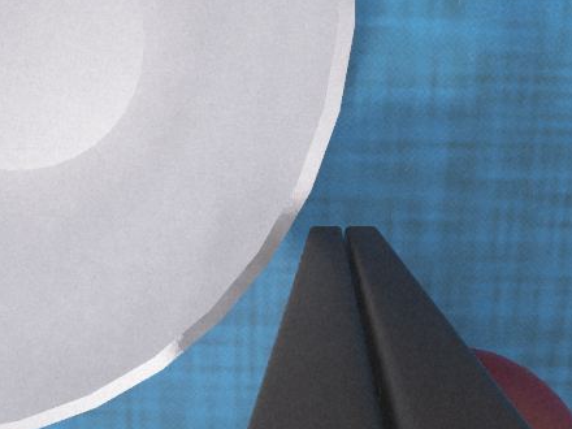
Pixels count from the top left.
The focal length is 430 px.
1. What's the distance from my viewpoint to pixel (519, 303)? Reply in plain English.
That's 14.3 centimetres.
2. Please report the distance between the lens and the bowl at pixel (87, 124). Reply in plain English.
Somewhere near 12.5 centimetres.
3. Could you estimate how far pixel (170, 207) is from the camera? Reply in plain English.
Estimated at 11.5 centimetres.
